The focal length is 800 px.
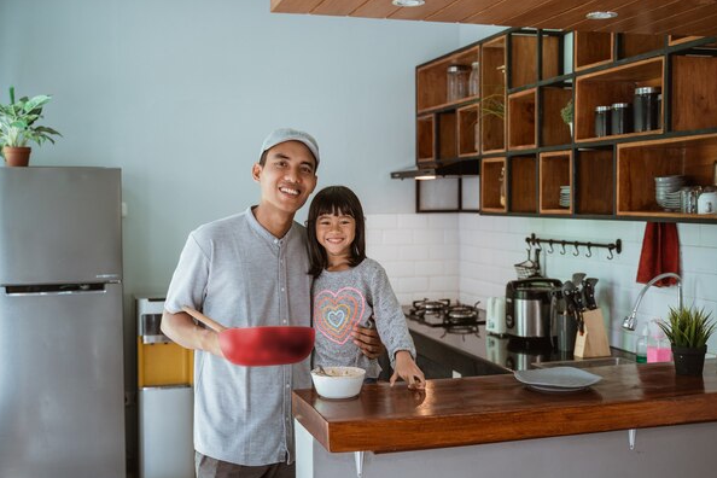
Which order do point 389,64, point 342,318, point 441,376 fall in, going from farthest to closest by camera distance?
point 389,64
point 441,376
point 342,318

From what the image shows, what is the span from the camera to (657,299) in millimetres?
3806

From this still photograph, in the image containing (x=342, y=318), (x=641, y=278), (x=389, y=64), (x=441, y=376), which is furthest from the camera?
(x=389, y=64)

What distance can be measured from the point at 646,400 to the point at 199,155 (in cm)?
355

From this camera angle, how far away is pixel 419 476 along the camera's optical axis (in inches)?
91.2

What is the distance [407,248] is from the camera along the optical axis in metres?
5.73

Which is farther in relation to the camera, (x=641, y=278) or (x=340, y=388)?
(x=641, y=278)

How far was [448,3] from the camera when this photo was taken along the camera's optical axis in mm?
2278

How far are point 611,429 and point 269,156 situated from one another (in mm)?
1343

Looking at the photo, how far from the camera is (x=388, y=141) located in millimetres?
5665

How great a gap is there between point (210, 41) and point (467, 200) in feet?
6.76

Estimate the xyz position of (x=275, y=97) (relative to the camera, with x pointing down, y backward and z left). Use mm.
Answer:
(-946, -5372, 552)

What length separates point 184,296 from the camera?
2.52 meters

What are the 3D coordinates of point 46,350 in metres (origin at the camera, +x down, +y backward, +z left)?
(0.61, -4.41, 1.71)

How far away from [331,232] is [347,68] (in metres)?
2.97

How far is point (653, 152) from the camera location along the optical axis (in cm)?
350

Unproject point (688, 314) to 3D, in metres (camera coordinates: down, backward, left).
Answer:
(0.26, -2.74, -1.12)

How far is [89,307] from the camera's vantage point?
447cm

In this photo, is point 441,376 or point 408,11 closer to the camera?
point 408,11

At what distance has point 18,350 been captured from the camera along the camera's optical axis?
4375 mm

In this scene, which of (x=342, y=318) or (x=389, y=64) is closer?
(x=342, y=318)

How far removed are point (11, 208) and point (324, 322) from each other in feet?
7.90

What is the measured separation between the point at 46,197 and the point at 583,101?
285 centimetres
